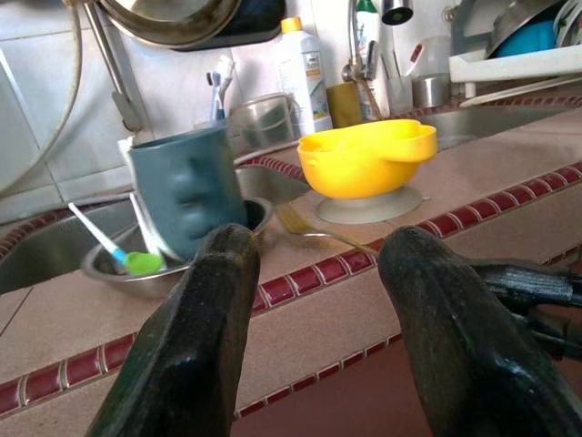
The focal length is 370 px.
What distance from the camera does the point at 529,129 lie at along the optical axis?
0.461m

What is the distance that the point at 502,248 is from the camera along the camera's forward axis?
295 mm

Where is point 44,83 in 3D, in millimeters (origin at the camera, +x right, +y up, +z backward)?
(-419, 223, -616)

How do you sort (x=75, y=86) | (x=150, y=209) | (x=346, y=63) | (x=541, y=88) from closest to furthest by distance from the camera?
1. (x=150, y=209)
2. (x=75, y=86)
3. (x=541, y=88)
4. (x=346, y=63)

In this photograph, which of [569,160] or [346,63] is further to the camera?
[346,63]

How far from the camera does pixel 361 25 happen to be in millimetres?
767

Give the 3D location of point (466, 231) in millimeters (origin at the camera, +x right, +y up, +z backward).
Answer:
(131, -12, -274)

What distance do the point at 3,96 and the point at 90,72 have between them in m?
0.139

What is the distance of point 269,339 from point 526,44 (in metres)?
0.858

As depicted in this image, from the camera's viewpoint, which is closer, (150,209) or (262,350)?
(262,350)

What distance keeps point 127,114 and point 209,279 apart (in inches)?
24.82

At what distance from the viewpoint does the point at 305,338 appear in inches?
9.73

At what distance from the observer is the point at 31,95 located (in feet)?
2.013

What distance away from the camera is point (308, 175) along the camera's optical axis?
12.50 inches

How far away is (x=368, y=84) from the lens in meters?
0.787

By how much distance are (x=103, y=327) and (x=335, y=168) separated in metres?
0.197

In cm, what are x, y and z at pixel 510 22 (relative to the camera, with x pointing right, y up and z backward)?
(45.4, 40.1, -75.6)

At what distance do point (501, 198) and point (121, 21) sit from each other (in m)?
0.641

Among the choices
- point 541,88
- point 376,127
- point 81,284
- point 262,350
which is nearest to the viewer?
point 262,350

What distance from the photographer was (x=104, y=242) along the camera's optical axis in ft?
1.020

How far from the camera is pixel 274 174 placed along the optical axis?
600 mm

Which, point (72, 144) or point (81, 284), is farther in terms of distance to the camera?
point (72, 144)

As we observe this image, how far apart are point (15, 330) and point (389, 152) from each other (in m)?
0.292
